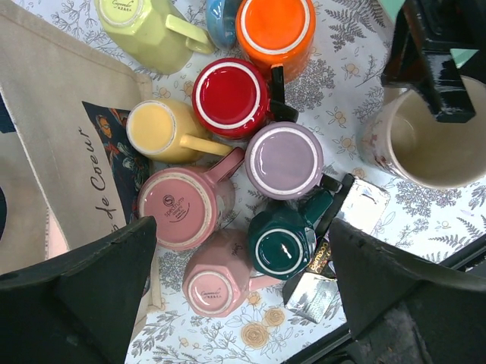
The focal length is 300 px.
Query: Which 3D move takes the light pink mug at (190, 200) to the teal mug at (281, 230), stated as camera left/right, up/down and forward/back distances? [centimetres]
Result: Right: 9.0 centimeters, down: 2.9 centimeters, back: 0.8 centimeters.
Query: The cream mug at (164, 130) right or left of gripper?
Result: Left.
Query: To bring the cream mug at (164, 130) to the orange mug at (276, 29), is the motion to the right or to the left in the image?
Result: Right.
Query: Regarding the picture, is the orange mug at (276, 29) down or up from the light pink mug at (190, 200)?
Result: Up.
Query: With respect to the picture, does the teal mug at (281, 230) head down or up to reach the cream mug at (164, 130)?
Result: Up.
